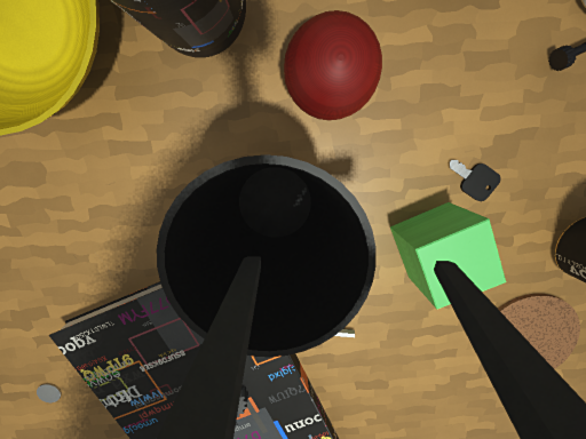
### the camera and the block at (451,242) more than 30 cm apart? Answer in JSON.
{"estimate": false}

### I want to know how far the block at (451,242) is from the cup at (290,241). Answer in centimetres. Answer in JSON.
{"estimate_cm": 10.6}

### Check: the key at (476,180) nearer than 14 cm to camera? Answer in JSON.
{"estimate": false}

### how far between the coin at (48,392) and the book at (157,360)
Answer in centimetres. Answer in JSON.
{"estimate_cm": 11.8}

